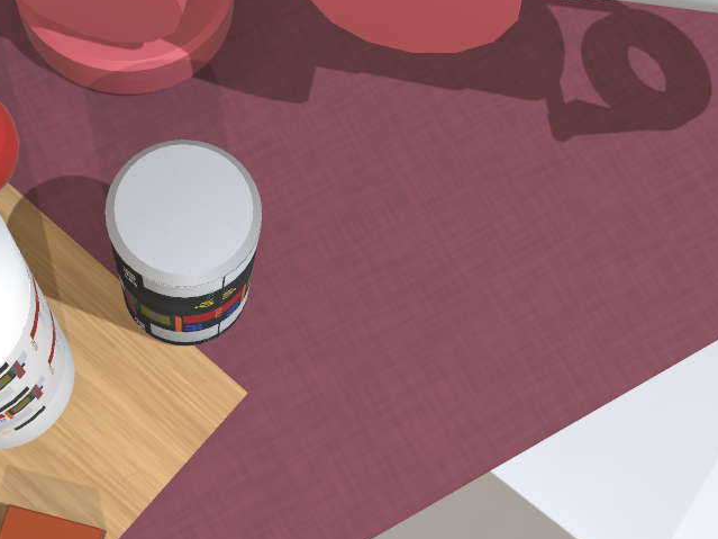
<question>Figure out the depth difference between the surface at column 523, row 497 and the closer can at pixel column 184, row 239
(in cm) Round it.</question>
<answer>Something like 98 cm.</answer>
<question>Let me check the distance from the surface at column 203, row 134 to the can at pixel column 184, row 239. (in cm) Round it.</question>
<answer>Roughly 16 cm.</answer>
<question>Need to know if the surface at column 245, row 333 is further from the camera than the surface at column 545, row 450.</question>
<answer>Nope.</answer>
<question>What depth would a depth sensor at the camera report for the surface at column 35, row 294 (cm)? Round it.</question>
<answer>About 39 cm.</answer>
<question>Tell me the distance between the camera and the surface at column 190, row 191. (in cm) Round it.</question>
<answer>Looks like 43 cm.</answer>
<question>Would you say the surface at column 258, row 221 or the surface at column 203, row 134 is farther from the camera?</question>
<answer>The surface at column 203, row 134 sits farther back.</answer>
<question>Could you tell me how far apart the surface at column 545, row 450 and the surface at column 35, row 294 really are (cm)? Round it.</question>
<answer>Estimated: 113 cm.</answer>
